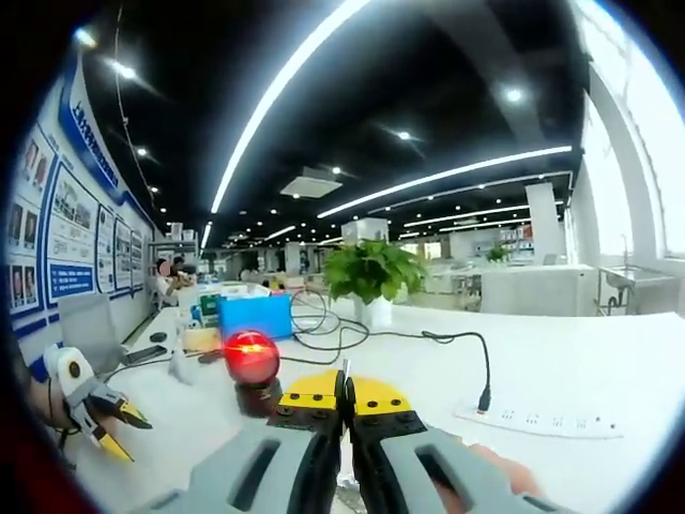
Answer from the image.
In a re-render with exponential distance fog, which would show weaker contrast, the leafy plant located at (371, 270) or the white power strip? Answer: the leafy plant
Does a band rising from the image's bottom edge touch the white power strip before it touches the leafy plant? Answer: yes
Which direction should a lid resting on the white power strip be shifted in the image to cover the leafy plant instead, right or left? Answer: left
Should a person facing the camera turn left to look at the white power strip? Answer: yes
